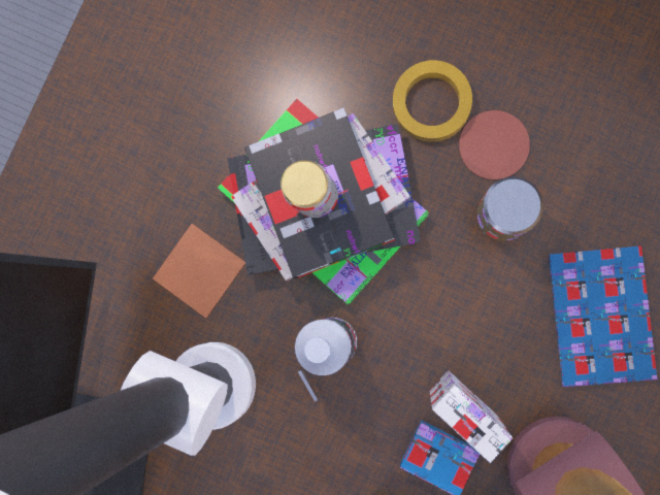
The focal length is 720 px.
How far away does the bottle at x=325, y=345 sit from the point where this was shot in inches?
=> The depth is 34.0 inches.
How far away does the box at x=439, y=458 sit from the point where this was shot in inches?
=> The depth is 38.1 inches.
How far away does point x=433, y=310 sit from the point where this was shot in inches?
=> The depth is 39.7 inches.
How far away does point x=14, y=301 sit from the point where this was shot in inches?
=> The depth is 31.4 inches.
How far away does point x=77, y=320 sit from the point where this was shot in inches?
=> The depth is 37.4 inches.
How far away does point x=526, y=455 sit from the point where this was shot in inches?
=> The depth is 37.3 inches.
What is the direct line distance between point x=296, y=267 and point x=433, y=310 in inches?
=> approx 8.2 inches
